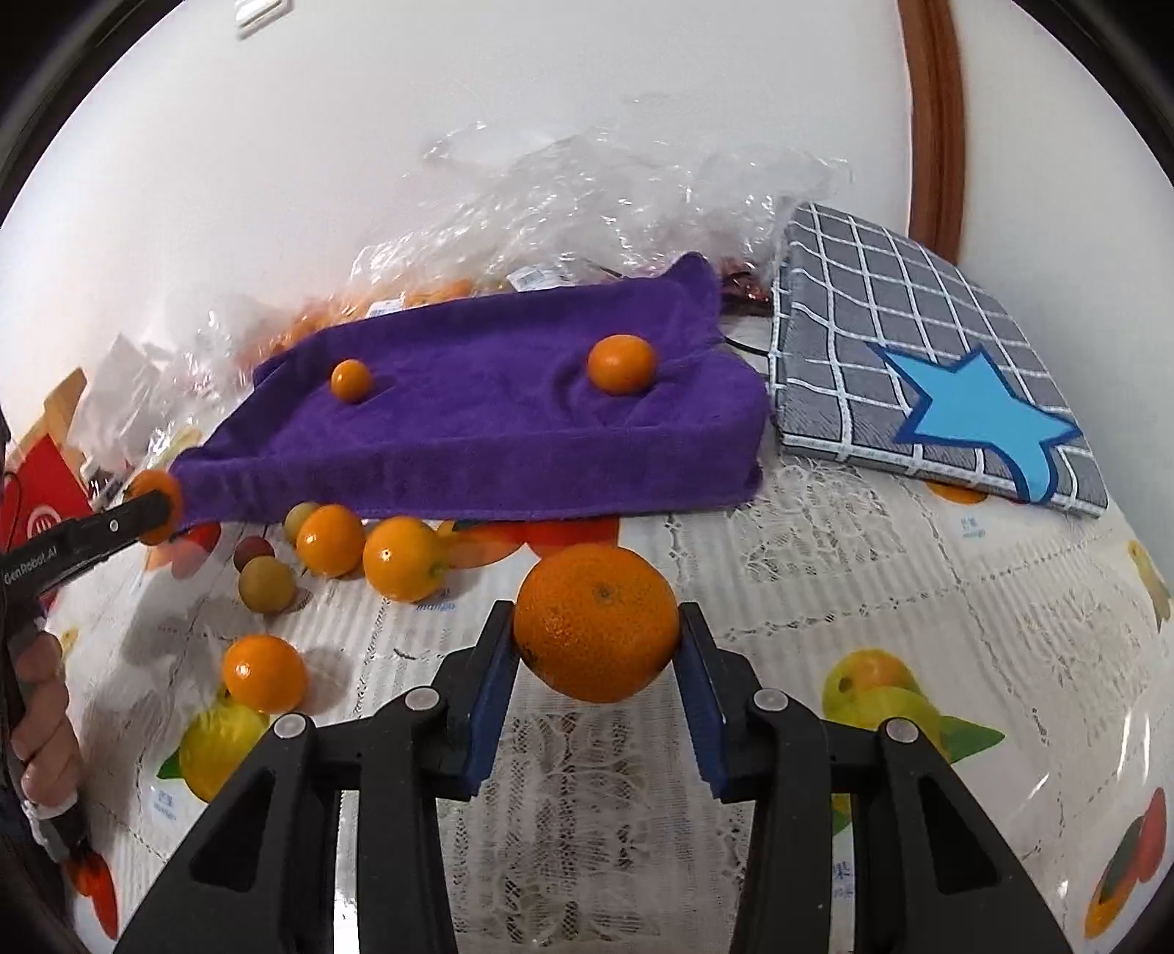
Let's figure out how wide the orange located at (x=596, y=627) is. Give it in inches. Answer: 1.5
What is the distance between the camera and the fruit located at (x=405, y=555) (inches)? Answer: 6.3
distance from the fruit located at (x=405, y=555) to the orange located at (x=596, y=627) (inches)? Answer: 3.8
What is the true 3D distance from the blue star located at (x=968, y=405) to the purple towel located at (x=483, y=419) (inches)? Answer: 11.6
